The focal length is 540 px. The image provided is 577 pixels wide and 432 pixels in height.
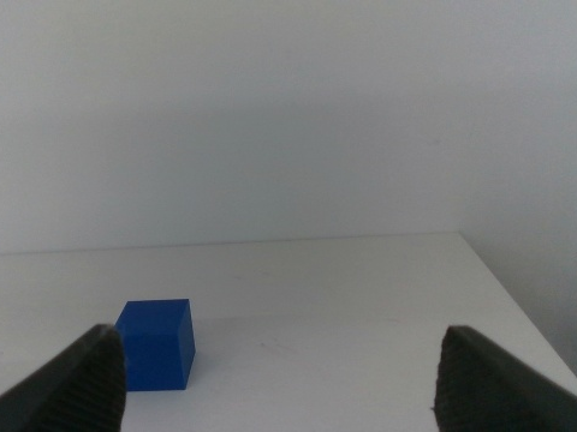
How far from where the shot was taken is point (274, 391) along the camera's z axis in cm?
40.3

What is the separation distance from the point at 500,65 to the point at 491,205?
0.531 ft

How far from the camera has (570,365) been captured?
0.699 metres

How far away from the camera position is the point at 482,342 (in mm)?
108

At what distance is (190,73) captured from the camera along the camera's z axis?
1.976ft

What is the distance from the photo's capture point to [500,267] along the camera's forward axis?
69.7cm

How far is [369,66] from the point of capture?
1.992 ft

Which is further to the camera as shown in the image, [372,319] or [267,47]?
[267,47]

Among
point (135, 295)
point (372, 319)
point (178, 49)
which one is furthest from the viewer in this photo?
point (178, 49)

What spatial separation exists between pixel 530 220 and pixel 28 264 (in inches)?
23.87

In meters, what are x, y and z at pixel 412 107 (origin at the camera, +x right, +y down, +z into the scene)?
(0.139, -0.122, 0.624)

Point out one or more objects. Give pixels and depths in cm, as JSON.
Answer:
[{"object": "blue cube", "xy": [158, 343], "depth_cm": 38.8}]

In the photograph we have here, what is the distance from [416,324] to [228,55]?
0.343 metres

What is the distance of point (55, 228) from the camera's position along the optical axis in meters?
0.662

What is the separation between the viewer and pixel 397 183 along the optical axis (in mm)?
655

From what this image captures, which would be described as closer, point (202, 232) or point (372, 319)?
point (372, 319)

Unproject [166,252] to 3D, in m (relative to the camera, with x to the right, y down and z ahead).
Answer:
(-0.150, 0.045, 0.657)

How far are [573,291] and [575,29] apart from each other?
30.3cm
